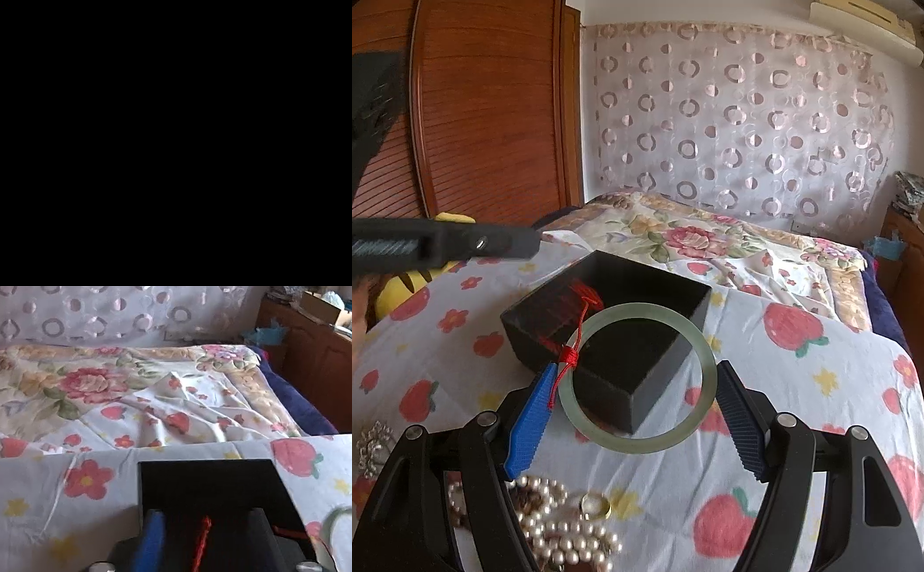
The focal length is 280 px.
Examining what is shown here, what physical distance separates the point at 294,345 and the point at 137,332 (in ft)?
3.72

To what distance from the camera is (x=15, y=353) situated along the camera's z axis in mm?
1044

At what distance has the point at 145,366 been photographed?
1134mm

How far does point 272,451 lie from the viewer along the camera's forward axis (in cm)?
35.6

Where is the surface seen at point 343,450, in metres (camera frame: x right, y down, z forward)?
(0.263, 0.031, 0.378)

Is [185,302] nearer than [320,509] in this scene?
No

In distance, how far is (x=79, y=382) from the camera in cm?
98.5

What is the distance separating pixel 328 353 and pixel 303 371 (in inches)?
9.96

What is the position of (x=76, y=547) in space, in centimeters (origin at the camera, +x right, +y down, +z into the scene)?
(-9.2, 10.4, 22.0)

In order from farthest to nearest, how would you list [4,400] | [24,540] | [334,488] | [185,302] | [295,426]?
[185,302]
[295,426]
[4,400]
[334,488]
[24,540]

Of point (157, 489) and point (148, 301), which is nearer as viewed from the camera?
point (157, 489)

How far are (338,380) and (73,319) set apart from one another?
1776 millimetres

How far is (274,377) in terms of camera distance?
119.4cm

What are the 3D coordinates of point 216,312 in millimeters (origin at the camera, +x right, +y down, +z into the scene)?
(291, -902, 1970)

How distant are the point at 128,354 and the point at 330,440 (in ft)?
3.33

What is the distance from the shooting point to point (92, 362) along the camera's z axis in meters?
1.13

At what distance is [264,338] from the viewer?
1725 millimetres

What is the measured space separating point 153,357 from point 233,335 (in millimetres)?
1108

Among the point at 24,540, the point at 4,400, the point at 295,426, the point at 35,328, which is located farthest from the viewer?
the point at 35,328

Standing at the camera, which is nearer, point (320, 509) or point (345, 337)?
point (320, 509)

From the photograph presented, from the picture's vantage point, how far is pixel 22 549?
208 mm

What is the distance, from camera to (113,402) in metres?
0.90

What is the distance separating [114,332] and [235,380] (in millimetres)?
1164
